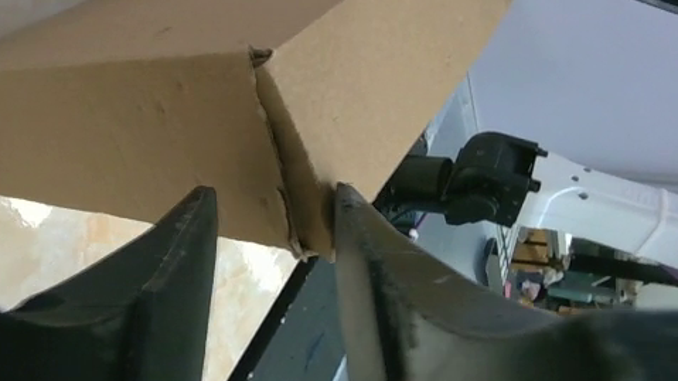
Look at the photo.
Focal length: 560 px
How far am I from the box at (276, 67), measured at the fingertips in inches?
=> 1.5 inches
